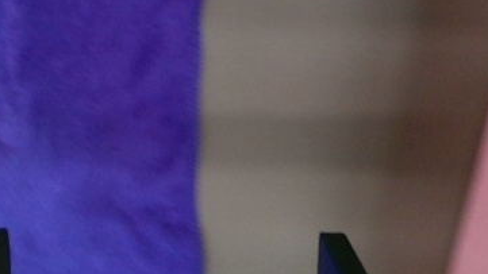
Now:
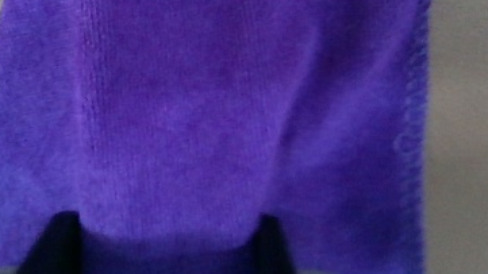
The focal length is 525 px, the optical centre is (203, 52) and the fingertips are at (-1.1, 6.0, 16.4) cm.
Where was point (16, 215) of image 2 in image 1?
out of view
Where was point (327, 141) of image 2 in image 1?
[148, 86]
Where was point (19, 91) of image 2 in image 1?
out of view
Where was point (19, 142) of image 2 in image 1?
out of view
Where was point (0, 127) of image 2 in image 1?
out of view
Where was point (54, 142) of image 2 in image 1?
out of view
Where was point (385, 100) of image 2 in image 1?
[179, 68]
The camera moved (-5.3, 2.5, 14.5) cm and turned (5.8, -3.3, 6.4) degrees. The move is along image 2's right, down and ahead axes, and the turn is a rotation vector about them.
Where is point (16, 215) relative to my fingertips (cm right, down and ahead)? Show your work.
Same point in image 1: out of view, so can't triangulate
Depth: about 15.0 cm
Right of the camera = (x - centre x) * depth / focal length = (16 - 203) * 15.0 / 525 = -5.3 cm
Down from the camera = (y - centre y) * depth / focal length = (215 - 52) * 15.0 / 525 = 4.7 cm
From the fingertips = (right, down, depth) - fingertips = (-5.3, 4.7, 15.0) - (-1.1, 6.0, 16.4) = (-4.2, -1.3, -1.4) cm
Is that point where the fingertips would close? maybe
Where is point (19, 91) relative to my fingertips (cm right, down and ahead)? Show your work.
Same point in image 1: out of view, so can't triangulate
Depth: about 14.4 cm
Right of the camera = (x - centre x) * depth / focal length = (19 - 203) * 14.4 / 525 = -5.0 cm
Down from the camera = (y - centre y) * depth / focal length = (91 - 52) * 14.4 / 525 = 1.1 cm
From the fingertips = (right, down, depth) - fingertips = (-5.0, 1.1, 14.4) - (-1.1, 6.0, 16.4) = (-3.9, -4.9, -2.0) cm
Is that point where the fingertips would close? no
